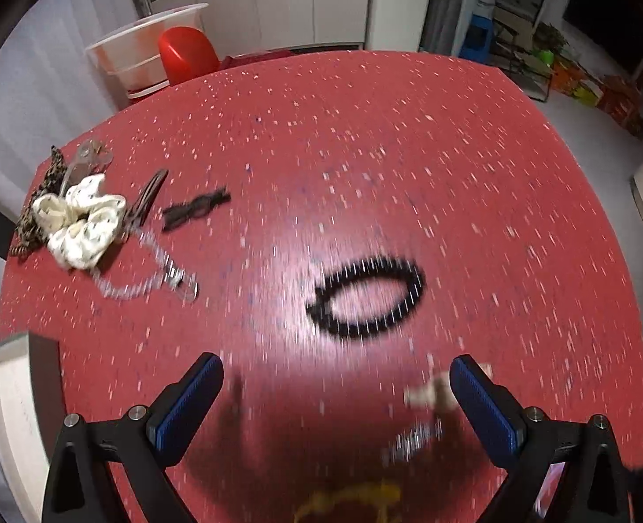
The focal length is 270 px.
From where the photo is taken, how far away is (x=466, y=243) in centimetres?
15.7

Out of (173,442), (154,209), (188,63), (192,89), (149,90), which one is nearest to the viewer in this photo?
(173,442)

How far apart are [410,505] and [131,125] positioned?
42.2 cm

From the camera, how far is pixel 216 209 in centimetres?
17.2

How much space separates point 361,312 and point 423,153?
0.430 feet

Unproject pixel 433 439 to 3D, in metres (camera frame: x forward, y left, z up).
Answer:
(0.114, -0.059, -0.095)

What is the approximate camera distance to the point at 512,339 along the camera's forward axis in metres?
0.132

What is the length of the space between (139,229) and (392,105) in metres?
0.234

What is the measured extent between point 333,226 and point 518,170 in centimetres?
17.7

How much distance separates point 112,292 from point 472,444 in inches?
9.96

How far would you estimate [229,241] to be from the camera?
163 millimetres

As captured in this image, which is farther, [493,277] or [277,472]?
[493,277]

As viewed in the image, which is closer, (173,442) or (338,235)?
(173,442)

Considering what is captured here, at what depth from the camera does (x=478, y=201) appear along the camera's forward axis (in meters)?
0.170

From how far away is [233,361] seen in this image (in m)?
0.135

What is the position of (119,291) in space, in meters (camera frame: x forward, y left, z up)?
(0.152, 0.143, -0.019)

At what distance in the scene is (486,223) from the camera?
0.163 meters

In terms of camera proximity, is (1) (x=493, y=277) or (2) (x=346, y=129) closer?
(1) (x=493, y=277)

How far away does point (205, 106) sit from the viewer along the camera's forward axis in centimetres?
22.7

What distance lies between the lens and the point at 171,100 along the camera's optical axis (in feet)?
0.790

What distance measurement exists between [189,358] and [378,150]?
18.8 cm

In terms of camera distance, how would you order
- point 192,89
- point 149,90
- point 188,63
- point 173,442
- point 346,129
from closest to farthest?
1. point 173,442
2. point 346,129
3. point 192,89
4. point 188,63
5. point 149,90

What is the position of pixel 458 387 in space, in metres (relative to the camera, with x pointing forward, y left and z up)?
(0.093, -0.056, -0.051)
